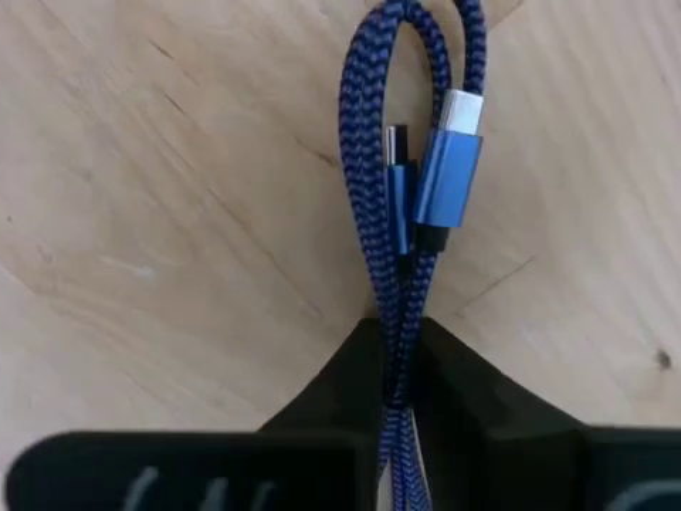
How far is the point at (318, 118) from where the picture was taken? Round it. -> 7 centimetres
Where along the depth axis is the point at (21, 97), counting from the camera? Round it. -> 7 centimetres
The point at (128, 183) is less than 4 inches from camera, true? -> Yes
